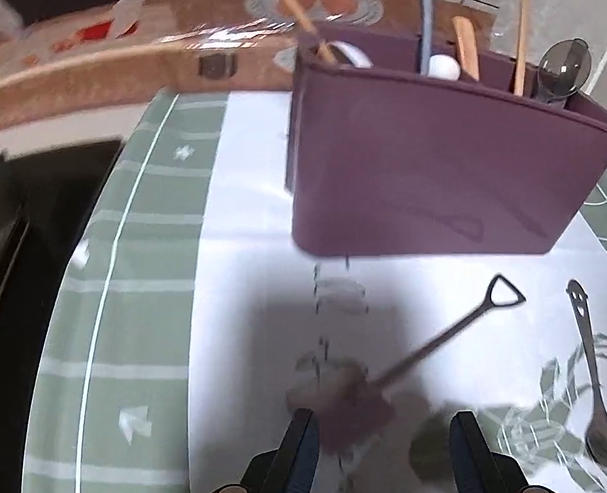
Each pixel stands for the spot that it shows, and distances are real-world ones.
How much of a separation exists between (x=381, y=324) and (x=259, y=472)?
119mm

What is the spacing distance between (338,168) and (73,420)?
6.32 inches

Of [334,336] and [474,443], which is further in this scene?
[334,336]

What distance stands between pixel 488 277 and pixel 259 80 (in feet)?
0.848

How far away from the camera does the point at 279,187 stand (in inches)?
10.11

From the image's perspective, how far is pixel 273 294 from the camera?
0.198 m

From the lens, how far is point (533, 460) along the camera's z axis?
0.139 metres

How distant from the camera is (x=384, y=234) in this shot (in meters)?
0.207

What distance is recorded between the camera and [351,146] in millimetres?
166

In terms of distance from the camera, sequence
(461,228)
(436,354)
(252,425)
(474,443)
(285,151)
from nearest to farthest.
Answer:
(474,443) → (252,425) → (436,354) → (461,228) → (285,151)

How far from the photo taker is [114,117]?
32.2 centimetres

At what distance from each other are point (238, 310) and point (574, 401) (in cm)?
18.2

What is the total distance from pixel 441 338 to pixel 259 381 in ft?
0.303

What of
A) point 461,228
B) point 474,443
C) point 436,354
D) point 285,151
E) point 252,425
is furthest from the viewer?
point 285,151

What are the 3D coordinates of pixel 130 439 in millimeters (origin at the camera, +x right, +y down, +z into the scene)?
(-75, 74, 139)

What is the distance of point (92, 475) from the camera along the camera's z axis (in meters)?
0.125

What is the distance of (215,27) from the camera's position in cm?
31.0

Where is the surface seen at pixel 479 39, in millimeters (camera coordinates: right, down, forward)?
(155, -210, 321)

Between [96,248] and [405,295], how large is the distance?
0.176m

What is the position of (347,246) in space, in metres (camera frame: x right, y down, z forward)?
(0.024, 0.000, 0.211)

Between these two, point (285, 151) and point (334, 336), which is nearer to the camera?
point (334, 336)

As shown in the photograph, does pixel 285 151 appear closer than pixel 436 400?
No

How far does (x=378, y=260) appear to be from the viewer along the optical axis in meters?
0.219
